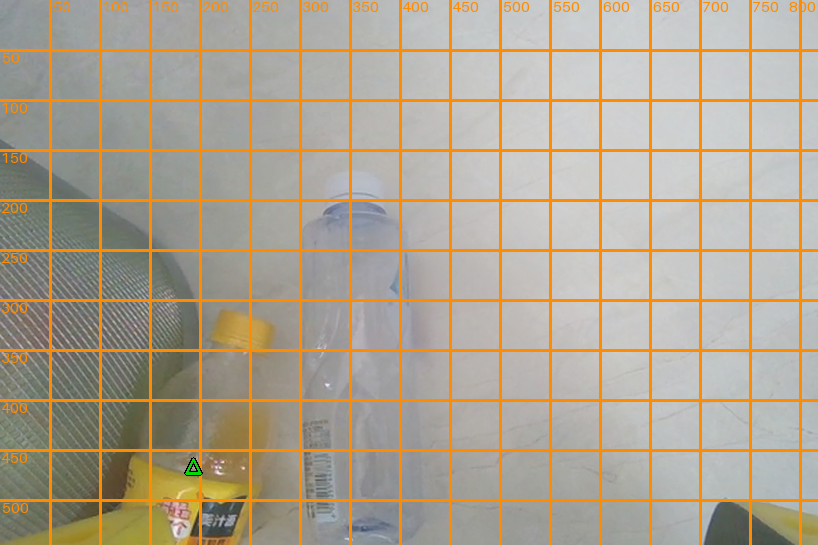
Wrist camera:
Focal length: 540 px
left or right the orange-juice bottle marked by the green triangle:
left
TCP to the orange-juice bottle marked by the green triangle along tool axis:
12.5 cm
